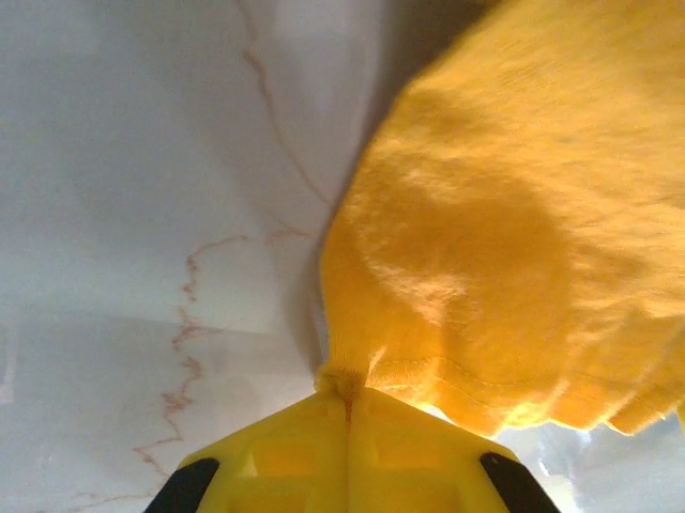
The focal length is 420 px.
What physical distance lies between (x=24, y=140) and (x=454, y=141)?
0.195 ft

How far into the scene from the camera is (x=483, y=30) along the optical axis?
56 millimetres

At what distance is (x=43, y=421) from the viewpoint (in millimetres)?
85

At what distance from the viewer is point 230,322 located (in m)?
0.080

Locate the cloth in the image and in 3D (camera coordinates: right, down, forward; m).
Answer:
(503, 236), at (0.032, -0.004, 0.084)

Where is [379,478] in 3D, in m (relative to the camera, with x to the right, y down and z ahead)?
(0.005, 0.031, 0.058)

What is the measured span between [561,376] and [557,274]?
0.038 m

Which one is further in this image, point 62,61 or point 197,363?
point 197,363

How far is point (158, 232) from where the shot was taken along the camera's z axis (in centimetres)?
6.5

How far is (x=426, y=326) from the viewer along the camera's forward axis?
9.3cm

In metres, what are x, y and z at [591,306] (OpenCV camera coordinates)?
(0.061, 0.012, 0.103)

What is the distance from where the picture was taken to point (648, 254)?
3.71 inches

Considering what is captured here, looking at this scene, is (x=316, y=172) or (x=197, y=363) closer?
(x=316, y=172)

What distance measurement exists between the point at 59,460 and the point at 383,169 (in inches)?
3.79

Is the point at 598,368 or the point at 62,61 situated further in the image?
the point at 598,368

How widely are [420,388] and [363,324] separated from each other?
0.028 m

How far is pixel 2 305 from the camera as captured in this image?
0.216ft

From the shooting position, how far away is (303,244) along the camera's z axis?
73 millimetres
